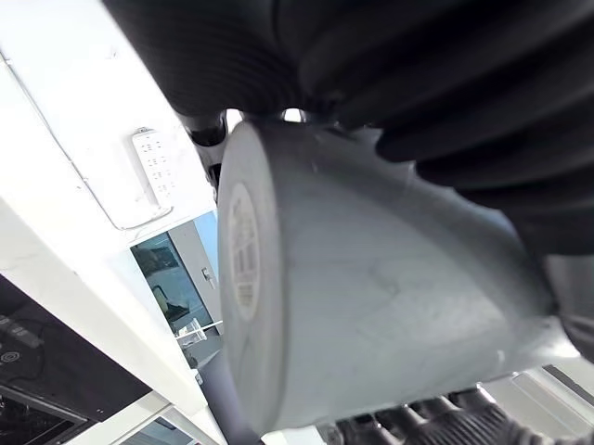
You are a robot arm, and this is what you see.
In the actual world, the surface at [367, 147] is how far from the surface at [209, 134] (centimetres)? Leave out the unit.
6
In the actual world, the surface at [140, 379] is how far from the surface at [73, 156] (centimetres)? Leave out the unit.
57
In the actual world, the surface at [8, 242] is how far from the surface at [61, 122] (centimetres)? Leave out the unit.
54
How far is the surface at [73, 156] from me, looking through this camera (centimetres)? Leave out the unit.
66
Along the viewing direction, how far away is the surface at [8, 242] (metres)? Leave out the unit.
0.22
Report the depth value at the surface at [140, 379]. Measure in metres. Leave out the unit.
0.39
